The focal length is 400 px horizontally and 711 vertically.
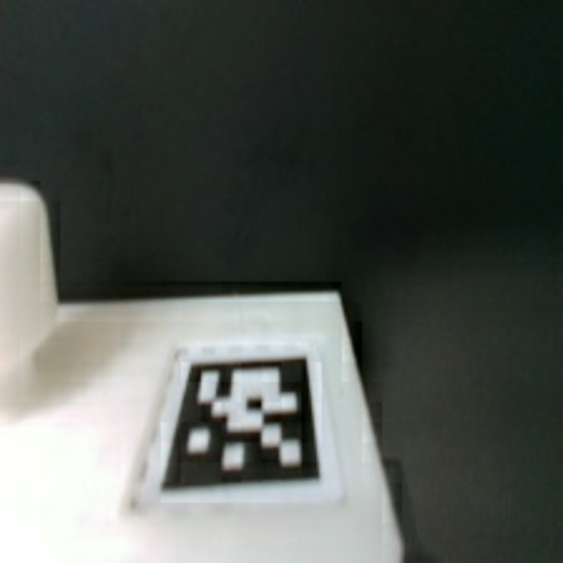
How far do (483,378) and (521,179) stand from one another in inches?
1.05

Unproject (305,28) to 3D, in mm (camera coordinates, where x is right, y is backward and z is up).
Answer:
(4, -76, 27)

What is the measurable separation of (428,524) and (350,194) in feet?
0.175

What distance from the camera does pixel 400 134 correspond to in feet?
0.265

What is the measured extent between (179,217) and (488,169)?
0.065 metres

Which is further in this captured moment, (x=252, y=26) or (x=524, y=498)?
(x=524, y=498)

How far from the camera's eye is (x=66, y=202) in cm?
8.2

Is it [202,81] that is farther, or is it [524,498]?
[524,498]

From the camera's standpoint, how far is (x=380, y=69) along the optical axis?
0.078m

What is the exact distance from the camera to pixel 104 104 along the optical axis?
78 millimetres

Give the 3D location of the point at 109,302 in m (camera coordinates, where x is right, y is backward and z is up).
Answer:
(-0.037, -0.085, -0.003)

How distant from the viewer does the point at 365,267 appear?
0.284 ft

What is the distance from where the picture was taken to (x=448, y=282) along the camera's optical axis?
8.8 centimetres

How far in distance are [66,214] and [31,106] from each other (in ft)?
0.043

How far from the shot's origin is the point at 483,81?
0.260 ft

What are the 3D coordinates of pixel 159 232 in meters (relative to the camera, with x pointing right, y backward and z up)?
(-0.027, -0.084, 0.005)

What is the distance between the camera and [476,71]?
3.11 inches

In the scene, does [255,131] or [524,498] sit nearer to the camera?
[255,131]

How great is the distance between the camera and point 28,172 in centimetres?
8.0

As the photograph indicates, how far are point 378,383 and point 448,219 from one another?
26 millimetres
